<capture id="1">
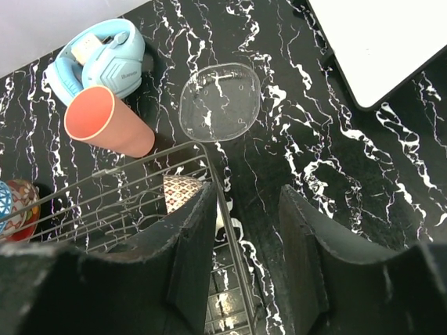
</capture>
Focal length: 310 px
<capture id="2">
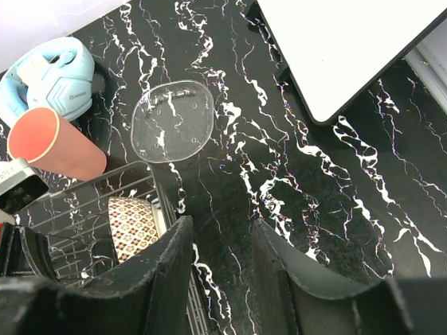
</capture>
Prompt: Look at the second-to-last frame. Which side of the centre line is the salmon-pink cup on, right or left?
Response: Left.

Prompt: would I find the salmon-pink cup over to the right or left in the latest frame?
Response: Left.

